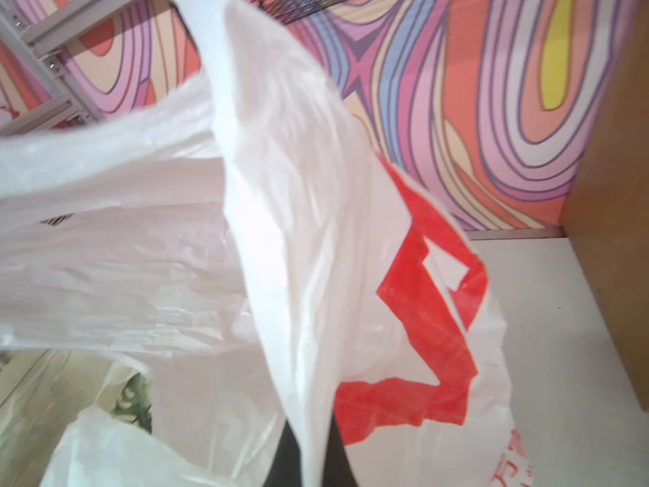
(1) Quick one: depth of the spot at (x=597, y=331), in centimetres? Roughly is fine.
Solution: It's about 34 cm away.
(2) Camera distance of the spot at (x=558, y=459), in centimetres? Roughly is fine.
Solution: About 28 cm from the camera.
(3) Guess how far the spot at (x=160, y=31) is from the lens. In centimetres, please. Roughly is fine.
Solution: The depth is 40 cm.
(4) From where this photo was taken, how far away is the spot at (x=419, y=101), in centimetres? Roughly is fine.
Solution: I'd estimate 39 cm.
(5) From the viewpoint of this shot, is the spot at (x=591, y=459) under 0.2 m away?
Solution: no
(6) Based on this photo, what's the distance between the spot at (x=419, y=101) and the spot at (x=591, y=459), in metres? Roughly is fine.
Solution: 0.42 m or so.
